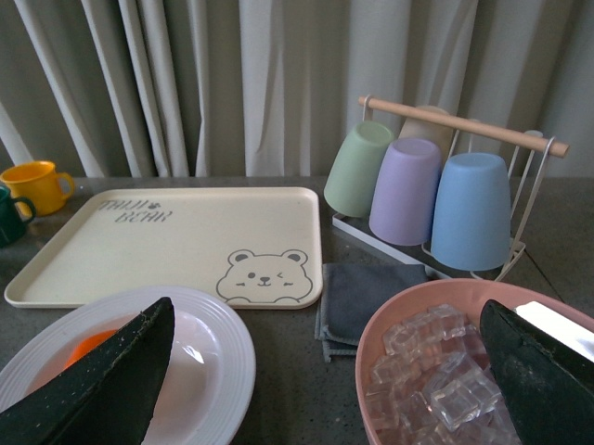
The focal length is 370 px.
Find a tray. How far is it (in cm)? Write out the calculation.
Location: (244, 246)
Edge pixels: (43, 247), (320, 247)
Size in the image = 320 - 43 = 277 px
Physical size ≈ 38.4 cm
Distance from the camera = focal length * physical size / size in the image = 370 * 38.4 / 277 = 51.3 cm
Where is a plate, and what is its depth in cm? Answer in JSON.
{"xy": [205, 396], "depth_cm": 32.0}
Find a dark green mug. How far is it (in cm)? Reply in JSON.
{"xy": [13, 226], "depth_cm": 53.7}
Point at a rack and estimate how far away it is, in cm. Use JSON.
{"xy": [531, 141], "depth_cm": 36.4}
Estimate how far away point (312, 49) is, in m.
0.573
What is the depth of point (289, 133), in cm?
64.5
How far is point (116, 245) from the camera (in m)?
0.523
